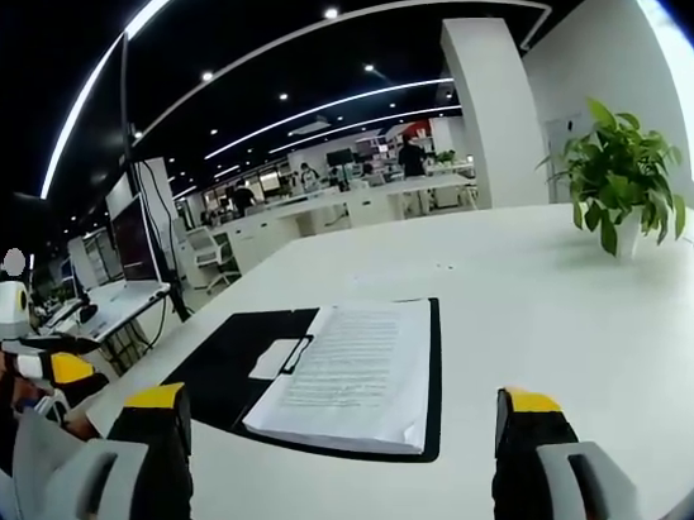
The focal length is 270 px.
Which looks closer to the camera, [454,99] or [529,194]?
[529,194]

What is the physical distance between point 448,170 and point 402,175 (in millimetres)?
957

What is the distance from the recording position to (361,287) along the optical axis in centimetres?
59.7

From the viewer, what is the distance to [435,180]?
2.806 meters

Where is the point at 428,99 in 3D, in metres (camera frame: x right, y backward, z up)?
(2.032, -5.544, 3.998)

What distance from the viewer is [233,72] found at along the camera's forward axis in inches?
110.73

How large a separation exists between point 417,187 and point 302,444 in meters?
2.504

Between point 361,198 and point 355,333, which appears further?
point 361,198

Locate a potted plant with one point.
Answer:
(616, 176)

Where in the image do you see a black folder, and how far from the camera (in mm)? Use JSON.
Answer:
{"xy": [233, 353], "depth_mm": 451}

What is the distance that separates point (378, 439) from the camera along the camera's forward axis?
21.2 centimetres

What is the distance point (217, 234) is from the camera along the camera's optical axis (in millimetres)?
3106

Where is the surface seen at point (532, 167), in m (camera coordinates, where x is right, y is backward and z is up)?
(1.944, -2.195, 1.000)

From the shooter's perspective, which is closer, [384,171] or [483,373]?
[483,373]

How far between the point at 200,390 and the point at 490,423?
42.3 cm

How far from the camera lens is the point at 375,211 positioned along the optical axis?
2.489 m

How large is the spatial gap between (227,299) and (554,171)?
368.9 centimetres

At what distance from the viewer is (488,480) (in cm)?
14.8

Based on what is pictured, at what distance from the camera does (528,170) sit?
2.216 metres
